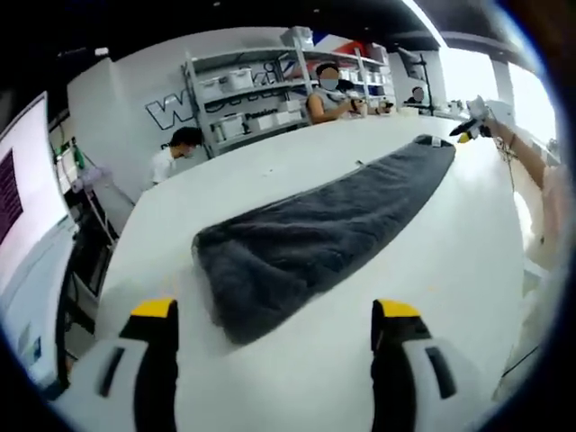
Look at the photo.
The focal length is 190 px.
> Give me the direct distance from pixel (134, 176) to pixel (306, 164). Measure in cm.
It's about 245.2 cm.
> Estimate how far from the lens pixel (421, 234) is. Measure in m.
Around 0.189 m.
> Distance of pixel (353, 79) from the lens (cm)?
Depth: 270.7 cm.
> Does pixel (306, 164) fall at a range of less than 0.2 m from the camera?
no
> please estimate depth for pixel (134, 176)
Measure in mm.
The depth is 1880 mm.
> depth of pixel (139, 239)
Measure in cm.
35.5 cm.
